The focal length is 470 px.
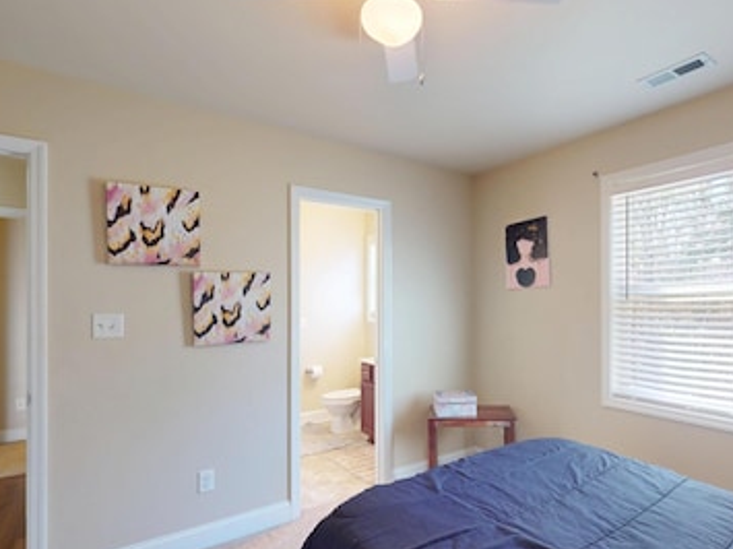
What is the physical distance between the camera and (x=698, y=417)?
221 cm

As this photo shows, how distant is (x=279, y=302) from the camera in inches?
117

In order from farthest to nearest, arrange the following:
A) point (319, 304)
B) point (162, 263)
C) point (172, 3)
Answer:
point (319, 304) → point (162, 263) → point (172, 3)

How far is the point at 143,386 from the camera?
101 inches

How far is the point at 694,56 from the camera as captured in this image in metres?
1.92

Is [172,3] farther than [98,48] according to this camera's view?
No

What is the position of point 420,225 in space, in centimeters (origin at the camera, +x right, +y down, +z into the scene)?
(45, -36, 357)

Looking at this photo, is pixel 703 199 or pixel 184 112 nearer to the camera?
pixel 703 199

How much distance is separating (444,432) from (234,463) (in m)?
1.63

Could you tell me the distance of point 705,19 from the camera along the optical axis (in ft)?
5.52

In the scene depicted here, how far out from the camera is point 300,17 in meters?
1.88

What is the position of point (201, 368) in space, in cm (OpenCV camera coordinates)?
(-89, 54, 272)

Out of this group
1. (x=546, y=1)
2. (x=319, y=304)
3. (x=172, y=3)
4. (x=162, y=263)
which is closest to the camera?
(x=546, y=1)

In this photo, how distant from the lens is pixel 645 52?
1927 mm

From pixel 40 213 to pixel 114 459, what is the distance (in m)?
1.23

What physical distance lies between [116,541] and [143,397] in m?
0.71

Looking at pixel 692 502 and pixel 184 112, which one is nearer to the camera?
pixel 692 502

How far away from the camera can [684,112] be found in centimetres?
234

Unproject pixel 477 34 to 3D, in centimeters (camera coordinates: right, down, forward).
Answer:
(47, -97, 190)

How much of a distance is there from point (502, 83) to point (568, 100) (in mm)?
423

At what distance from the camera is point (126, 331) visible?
101 inches

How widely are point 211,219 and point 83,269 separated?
653 millimetres

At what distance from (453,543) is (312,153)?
2476 millimetres
